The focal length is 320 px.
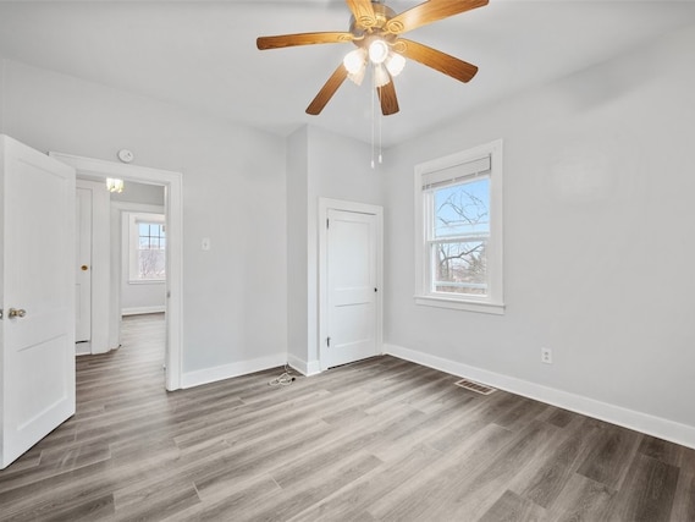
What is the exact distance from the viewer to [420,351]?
3.80m

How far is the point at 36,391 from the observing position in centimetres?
216

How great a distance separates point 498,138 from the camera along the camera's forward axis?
3054 mm

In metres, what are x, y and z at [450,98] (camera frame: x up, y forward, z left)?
(1.49, 2.97, -0.94)

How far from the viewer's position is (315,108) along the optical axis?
2.28m

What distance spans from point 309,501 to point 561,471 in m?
1.46

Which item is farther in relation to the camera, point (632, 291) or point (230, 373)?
point (230, 373)

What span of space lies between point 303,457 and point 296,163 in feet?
9.42

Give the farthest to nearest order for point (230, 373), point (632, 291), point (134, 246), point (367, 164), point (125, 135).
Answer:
point (134, 246)
point (367, 164)
point (230, 373)
point (125, 135)
point (632, 291)

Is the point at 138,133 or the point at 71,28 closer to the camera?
the point at 71,28

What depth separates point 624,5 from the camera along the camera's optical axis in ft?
6.40

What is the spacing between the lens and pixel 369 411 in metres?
2.63

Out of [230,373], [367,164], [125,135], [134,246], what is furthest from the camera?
[134,246]

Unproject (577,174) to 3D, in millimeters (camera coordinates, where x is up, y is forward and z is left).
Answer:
(694, 2597, -1834)

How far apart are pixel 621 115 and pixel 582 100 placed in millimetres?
308

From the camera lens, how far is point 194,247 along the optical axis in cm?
316

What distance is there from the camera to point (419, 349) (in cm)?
382

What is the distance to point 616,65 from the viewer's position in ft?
7.87

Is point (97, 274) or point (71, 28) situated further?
point (97, 274)

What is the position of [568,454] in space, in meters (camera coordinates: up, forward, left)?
(-1.22, 2.05, -1.40)

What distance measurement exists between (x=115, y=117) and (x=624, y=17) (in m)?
3.83

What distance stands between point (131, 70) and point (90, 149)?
74 cm

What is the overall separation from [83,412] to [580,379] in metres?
4.01
